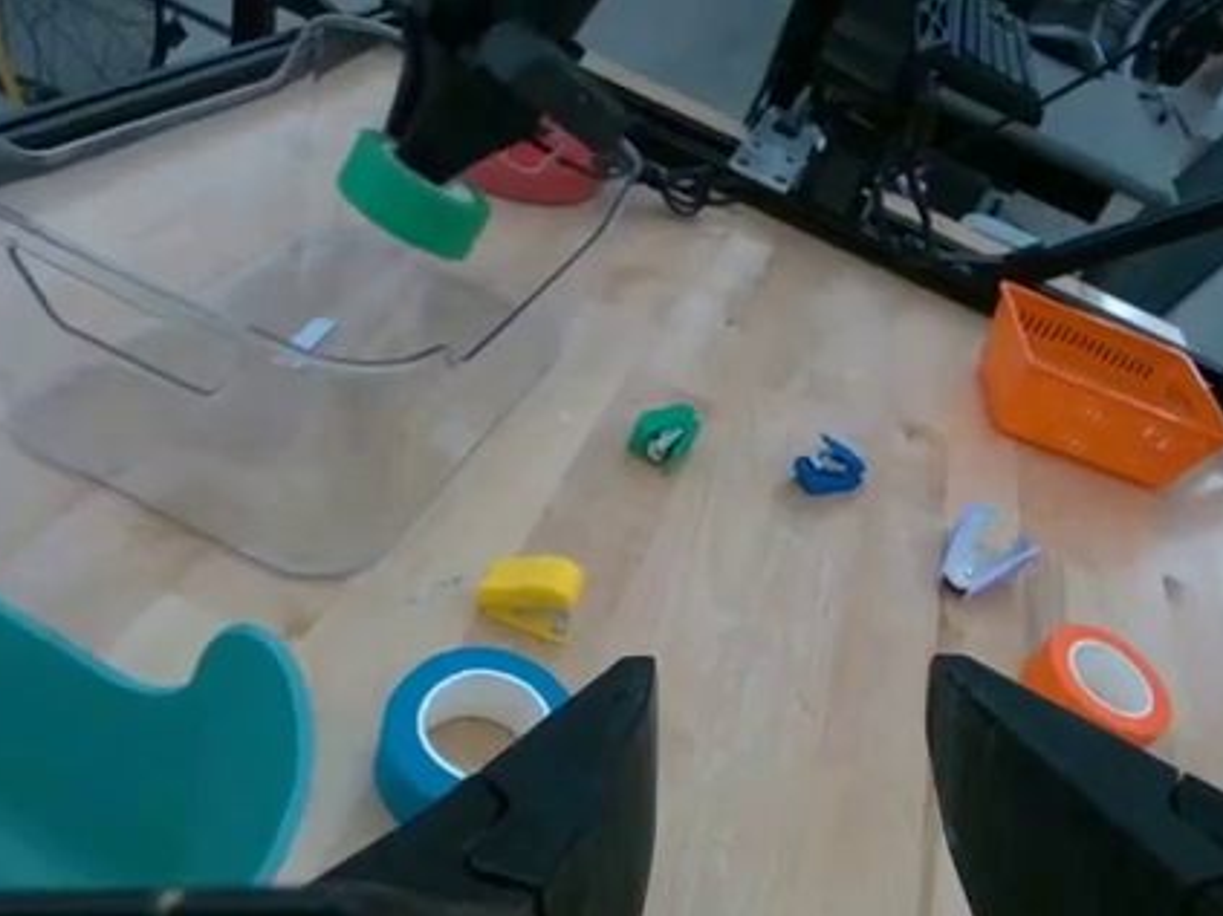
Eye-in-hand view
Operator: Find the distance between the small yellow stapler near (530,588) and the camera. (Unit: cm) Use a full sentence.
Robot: The small yellow stapler near (530,588) has a depth from the camera of 34.0 centimetres.
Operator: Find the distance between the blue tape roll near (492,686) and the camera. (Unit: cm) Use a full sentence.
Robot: The blue tape roll near (492,686) has a depth from the camera of 30.3 centimetres.
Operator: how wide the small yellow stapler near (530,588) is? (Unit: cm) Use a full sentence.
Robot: The real width of the small yellow stapler near (530,588) is roughly 3.6 centimetres.
